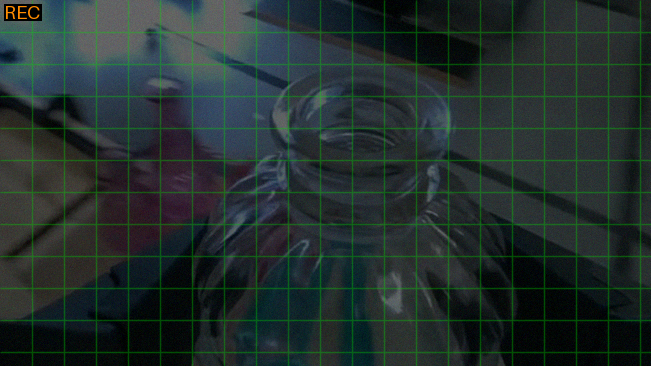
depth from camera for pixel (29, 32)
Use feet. around 7.6 ft
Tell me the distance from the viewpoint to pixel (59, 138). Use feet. around 2.2 ft
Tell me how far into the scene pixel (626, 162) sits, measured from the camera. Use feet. around 7.0 ft
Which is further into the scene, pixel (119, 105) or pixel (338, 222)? pixel (119, 105)
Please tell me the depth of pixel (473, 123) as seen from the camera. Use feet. around 7.1 ft
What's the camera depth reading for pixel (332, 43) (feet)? around 8.4 ft
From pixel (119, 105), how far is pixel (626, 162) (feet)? around 8.0 ft
